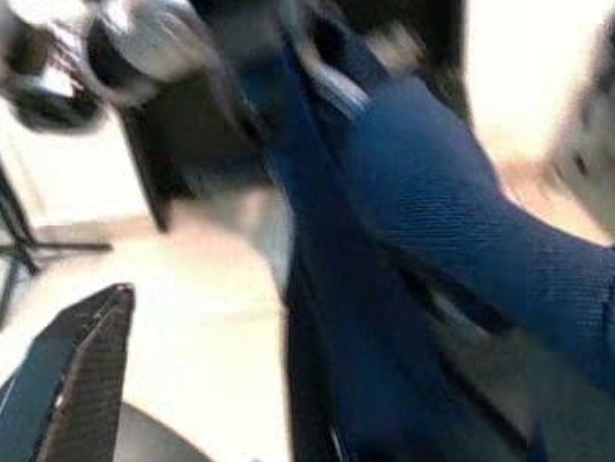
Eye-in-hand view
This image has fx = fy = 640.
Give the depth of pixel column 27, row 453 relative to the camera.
Pixel column 27, row 453 sits about 7.0 cm away.
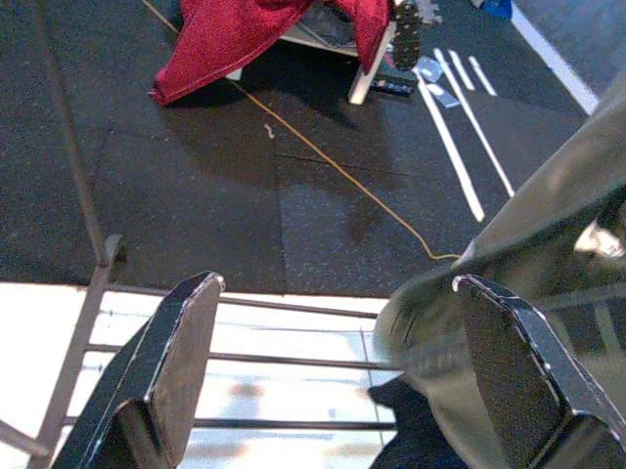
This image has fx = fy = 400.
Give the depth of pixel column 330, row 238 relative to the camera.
Pixel column 330, row 238 sits about 92.6 cm away.
